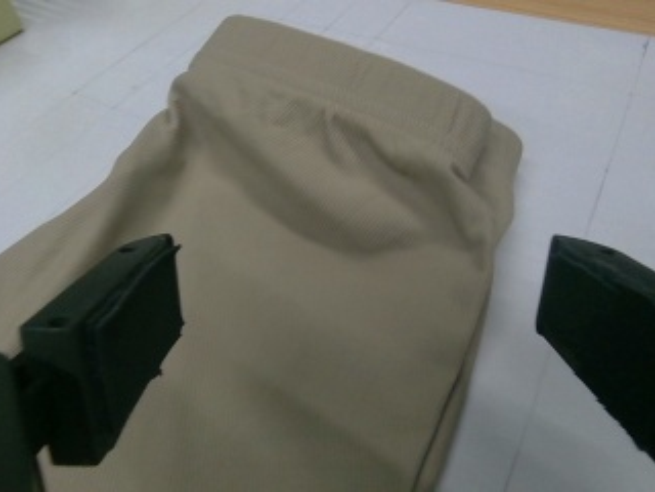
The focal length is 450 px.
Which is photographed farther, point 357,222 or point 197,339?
point 357,222

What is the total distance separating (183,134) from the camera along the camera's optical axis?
17.9 centimetres

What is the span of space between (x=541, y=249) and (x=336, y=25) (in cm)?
17.0

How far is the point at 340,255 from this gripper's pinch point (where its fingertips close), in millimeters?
41

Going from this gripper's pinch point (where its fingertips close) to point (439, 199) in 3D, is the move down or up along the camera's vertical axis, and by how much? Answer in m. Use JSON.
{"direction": "up", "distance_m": 0.022}

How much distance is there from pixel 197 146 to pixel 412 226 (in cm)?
9.3

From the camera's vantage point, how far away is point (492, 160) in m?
0.172

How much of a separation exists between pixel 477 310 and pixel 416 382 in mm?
30

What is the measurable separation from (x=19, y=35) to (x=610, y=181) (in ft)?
1.080

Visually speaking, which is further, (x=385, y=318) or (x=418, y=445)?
(x=385, y=318)

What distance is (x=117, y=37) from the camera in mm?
259

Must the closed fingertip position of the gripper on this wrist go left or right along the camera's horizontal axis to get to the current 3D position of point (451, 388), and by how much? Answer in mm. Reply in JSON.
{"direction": "right", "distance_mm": 27}

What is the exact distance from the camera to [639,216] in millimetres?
153

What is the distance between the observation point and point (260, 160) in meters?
0.166

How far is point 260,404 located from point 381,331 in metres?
0.041

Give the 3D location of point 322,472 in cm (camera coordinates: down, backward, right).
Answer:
(5.7, -11.2, -0.1)

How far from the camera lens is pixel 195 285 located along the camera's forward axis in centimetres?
15.0

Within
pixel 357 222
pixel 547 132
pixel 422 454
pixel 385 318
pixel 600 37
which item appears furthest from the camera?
pixel 600 37

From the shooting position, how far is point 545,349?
5.04 inches

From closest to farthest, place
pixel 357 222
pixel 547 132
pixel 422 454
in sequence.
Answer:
1. pixel 422 454
2. pixel 357 222
3. pixel 547 132

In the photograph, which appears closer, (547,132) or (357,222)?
(357,222)

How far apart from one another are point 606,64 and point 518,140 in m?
0.072

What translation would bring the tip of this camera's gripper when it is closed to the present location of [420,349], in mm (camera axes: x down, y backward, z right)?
(24, -18, 20)

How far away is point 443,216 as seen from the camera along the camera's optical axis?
154 millimetres

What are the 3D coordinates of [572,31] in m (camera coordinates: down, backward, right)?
(-0.108, -0.225, 0.124)

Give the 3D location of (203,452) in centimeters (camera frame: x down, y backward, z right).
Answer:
(5.5, -11.8, -3.3)

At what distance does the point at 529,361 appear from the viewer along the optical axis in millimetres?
126
